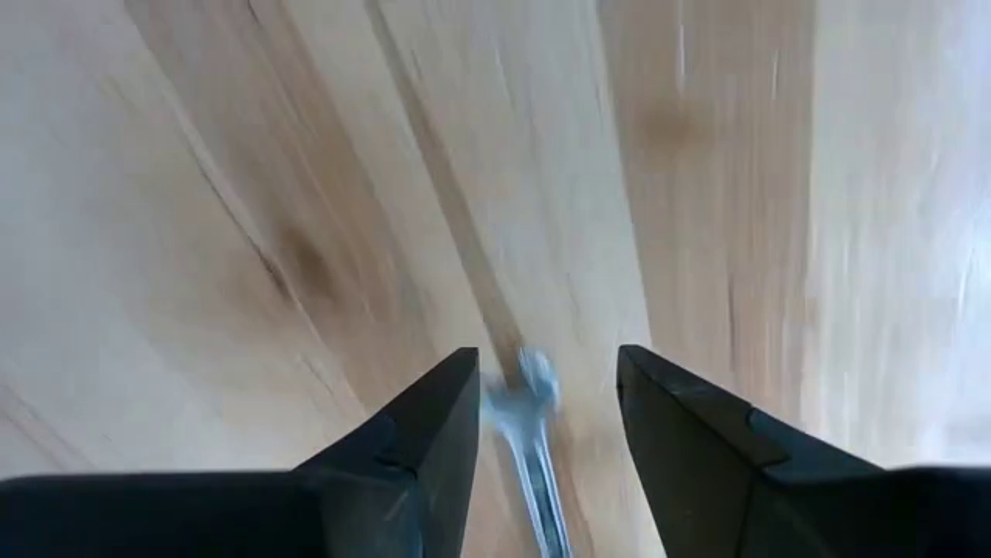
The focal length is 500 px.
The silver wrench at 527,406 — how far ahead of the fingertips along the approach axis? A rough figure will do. approx. 3 centimeters
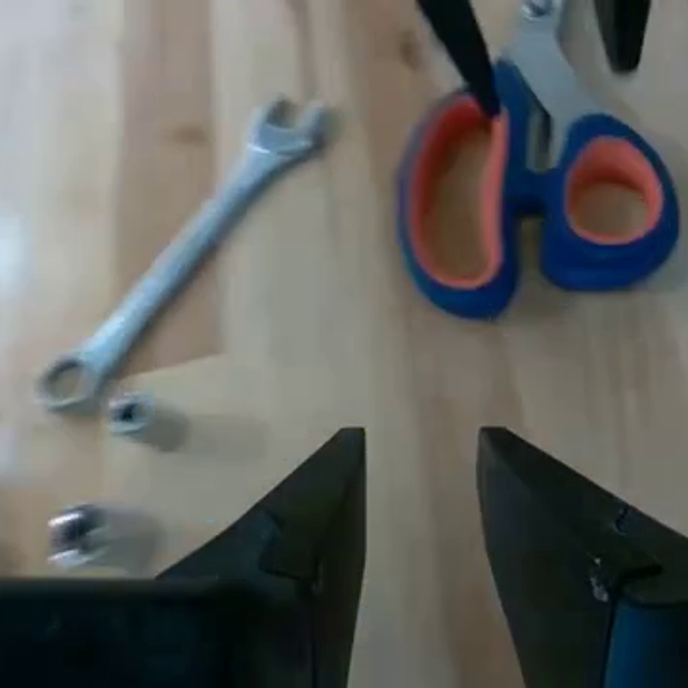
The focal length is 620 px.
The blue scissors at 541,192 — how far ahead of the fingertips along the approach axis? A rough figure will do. approx. 9 centimeters
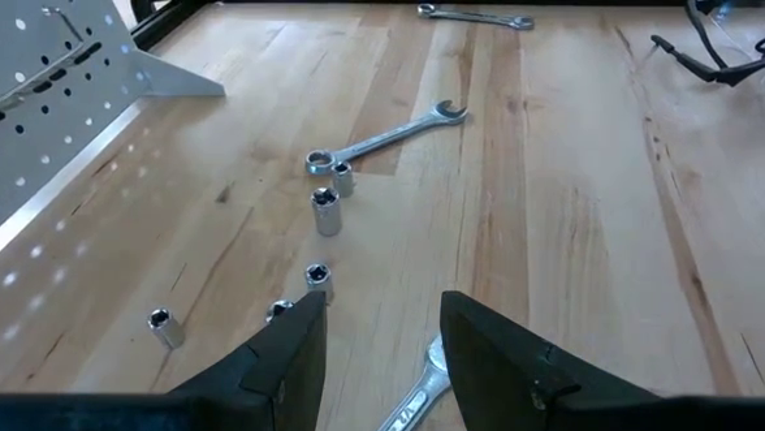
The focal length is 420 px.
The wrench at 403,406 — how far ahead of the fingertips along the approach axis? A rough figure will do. approx. 5 centimeters
